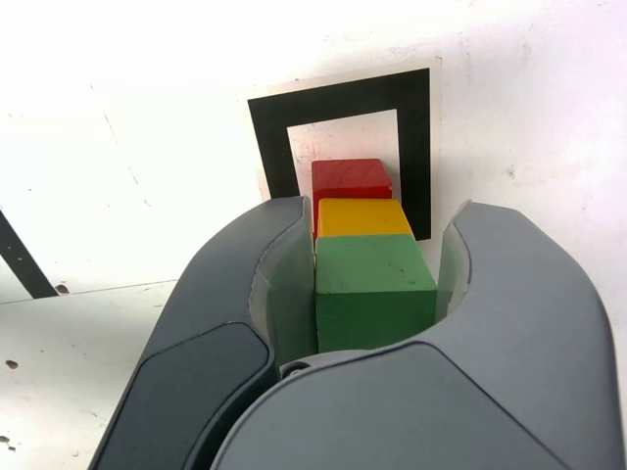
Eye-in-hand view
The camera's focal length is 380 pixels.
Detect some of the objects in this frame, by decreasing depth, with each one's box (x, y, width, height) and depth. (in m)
1. red block: [312, 159, 80, 77], 0.201 m
2. yellow block: [317, 199, 95, 38], 0.171 m

